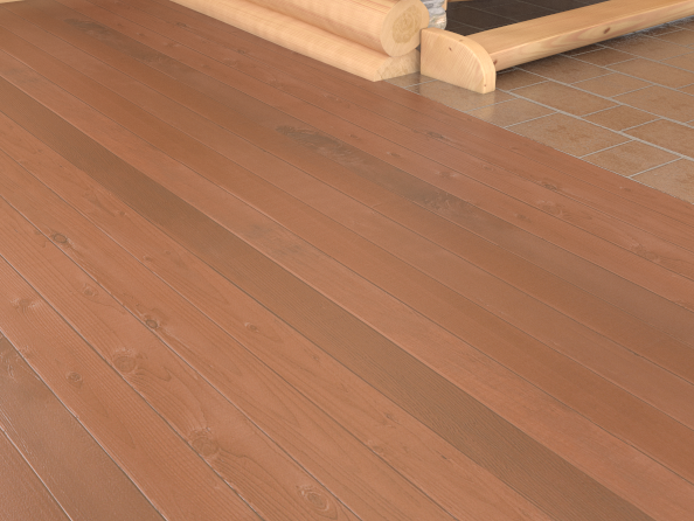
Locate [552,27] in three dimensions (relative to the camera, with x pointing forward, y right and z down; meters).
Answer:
(6.27, 1.27, -1.44)

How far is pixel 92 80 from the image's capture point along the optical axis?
5.95m

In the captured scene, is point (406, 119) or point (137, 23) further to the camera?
point (137, 23)

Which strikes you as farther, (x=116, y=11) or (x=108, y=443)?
(x=116, y=11)

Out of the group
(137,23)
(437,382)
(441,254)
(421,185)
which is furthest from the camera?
(137,23)

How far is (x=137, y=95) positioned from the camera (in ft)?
18.7

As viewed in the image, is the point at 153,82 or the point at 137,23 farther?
the point at 137,23

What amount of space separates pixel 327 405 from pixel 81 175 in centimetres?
210

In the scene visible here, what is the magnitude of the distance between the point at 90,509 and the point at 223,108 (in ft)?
10.3

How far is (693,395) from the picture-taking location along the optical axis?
3132 mm

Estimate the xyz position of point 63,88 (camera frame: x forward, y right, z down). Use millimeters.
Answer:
(5820, -1563, -957)

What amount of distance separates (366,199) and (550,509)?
2033 millimetres

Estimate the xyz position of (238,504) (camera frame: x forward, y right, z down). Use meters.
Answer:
(2.75, -0.28, 0.63)

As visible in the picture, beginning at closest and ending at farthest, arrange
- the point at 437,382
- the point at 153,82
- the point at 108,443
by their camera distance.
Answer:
the point at 108,443 → the point at 437,382 → the point at 153,82

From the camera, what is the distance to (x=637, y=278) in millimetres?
3796

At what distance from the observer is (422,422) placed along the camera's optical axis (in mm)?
3040

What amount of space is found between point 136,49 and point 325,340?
3663mm

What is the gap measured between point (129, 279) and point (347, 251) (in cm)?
82

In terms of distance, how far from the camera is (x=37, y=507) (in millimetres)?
2754

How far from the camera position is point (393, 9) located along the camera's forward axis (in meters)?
5.78

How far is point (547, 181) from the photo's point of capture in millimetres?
4614

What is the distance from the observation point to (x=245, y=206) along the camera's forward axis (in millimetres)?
4400

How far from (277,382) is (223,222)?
1.19 metres
